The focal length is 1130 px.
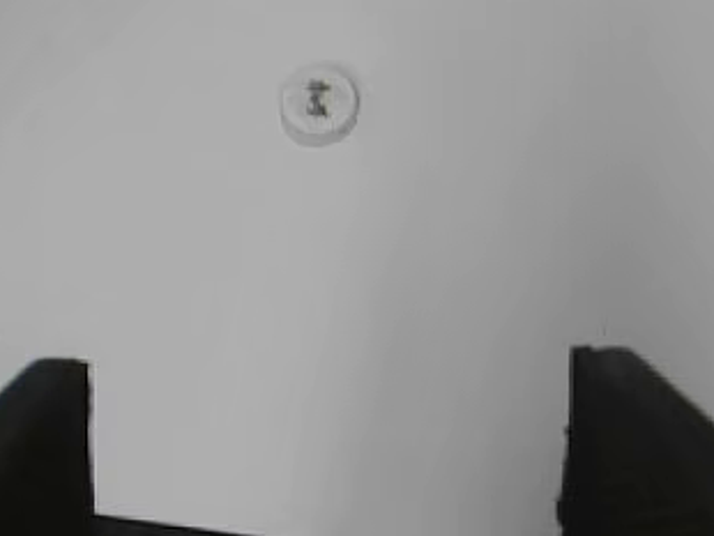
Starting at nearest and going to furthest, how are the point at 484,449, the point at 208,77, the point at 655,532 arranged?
1. the point at 655,532
2. the point at 484,449
3. the point at 208,77

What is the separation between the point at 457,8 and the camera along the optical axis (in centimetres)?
45.1

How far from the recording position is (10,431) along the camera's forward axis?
0.099 metres

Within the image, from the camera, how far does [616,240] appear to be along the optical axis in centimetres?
42.6

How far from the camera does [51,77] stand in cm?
44.5

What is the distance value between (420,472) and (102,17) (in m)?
0.219

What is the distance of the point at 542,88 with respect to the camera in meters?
0.442

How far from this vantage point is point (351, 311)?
420 millimetres

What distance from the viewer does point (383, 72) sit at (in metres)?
0.444

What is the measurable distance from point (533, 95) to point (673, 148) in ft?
0.188

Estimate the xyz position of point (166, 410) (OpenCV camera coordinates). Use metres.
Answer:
(-0.069, 0.051, 0.411)

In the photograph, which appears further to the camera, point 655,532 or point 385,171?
point 385,171

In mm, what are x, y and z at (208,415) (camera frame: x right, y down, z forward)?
(-54, 53, 410)

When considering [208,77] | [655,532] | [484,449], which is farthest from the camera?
[208,77]

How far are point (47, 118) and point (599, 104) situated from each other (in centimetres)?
21.7

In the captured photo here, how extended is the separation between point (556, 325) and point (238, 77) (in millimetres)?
157

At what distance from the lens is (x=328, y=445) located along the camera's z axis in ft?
1.337

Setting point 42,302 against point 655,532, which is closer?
point 655,532

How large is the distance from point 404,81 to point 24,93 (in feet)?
0.493

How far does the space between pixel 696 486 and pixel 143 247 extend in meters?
0.354

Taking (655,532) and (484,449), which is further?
(484,449)

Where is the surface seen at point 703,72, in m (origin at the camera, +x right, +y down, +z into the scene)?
(0.136, -0.077, 0.443)

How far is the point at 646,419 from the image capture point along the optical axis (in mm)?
101
